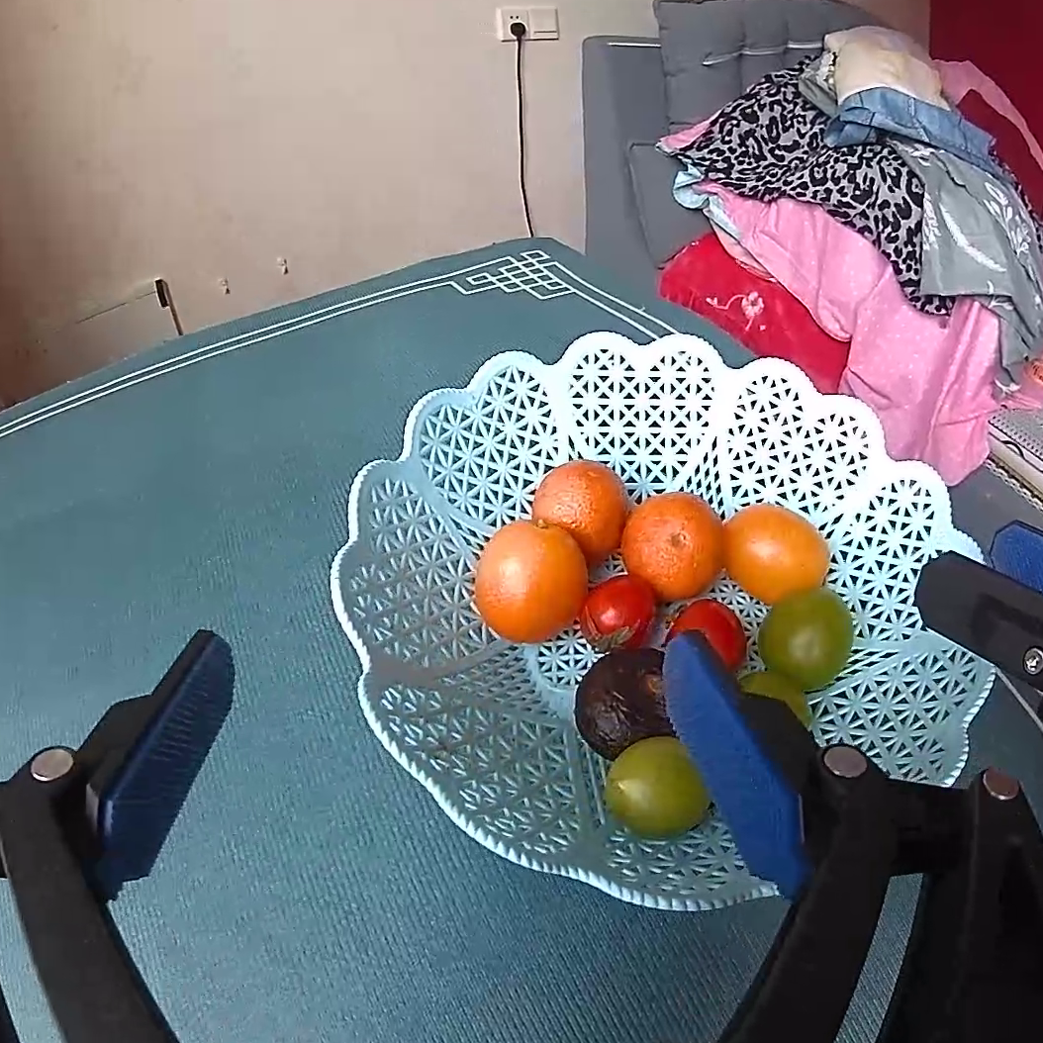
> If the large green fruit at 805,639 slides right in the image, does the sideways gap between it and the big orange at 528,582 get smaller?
no
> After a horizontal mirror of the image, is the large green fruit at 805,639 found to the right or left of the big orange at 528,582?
left
